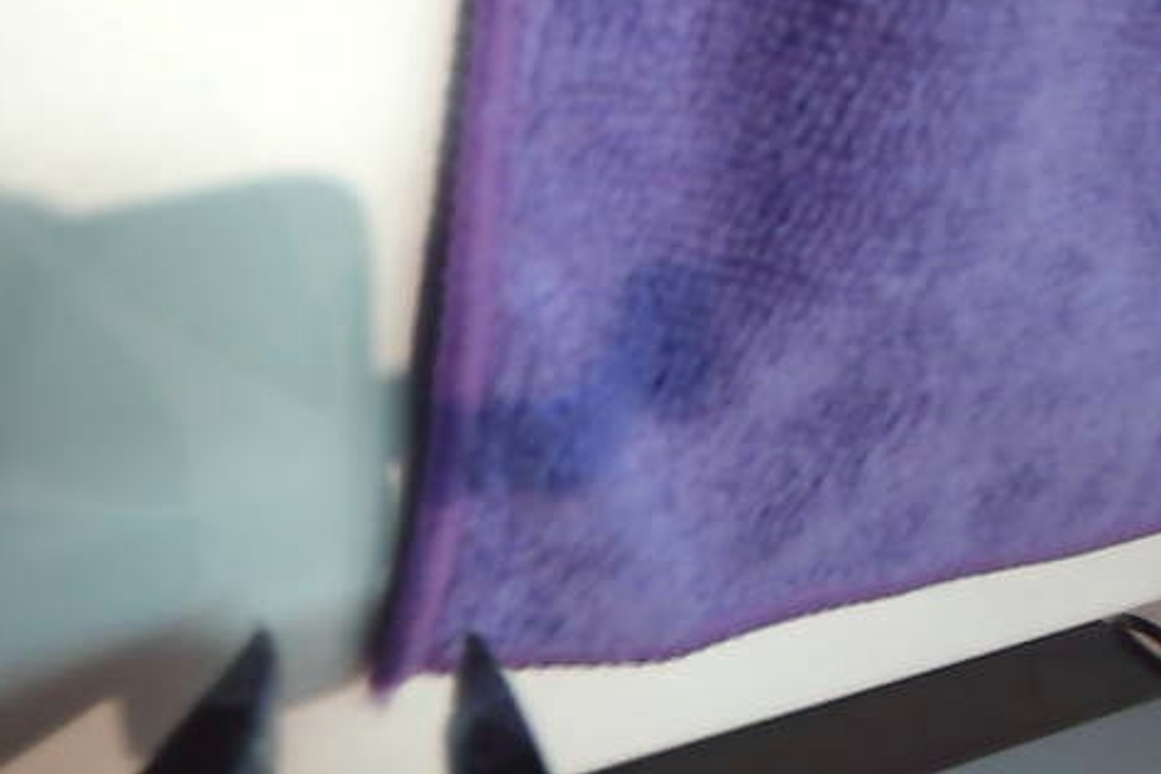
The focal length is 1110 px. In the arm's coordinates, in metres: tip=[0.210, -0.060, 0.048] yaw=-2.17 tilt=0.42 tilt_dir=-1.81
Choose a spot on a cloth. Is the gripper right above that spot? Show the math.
Cloth: at (838, 275)
Where the gripper would land: (308, 540)
Offset right in the image ≈ 0.058 m
Offset up in the image ≈ 0.023 m
Image right, in the arm's axes = (cos(yaw), sin(yaw)) = (cos(-2.17), sin(-2.17)) = (-0.564, -0.826)
Image up, in the arm's axes = (-sin(yaw), cos(yaw)) = (0.826, -0.564)
Move = offset right × image right + offset up × image up = 0.058 × (-0.564, -0.826) + 0.023 × (0.826, -0.564) = (-0.014, -0.061) m
Target = tip + move = (0.210, -0.060) + (-0.014, -0.061) = (0.196, -0.121) m
Distance to move = √((-0.014)² + (-0.061)²) = 0.063 m
Lined up (within 0.02 m)? 0.063 ≥ 0.02, so no
